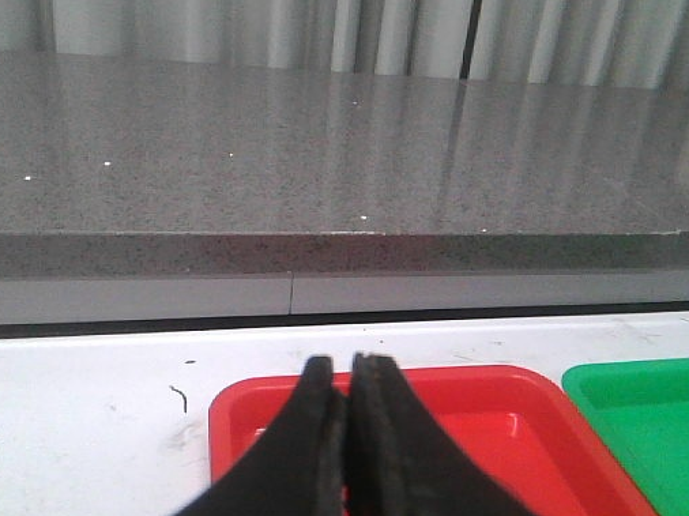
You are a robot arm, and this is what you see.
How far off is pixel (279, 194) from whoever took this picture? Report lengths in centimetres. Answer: 64.1
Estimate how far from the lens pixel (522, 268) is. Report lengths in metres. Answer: 0.631
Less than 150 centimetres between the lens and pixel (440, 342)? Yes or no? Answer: yes
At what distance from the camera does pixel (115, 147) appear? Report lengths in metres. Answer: 0.711
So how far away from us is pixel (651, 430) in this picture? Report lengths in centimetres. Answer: 52.0
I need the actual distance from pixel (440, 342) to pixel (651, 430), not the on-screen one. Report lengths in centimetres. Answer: 18.5
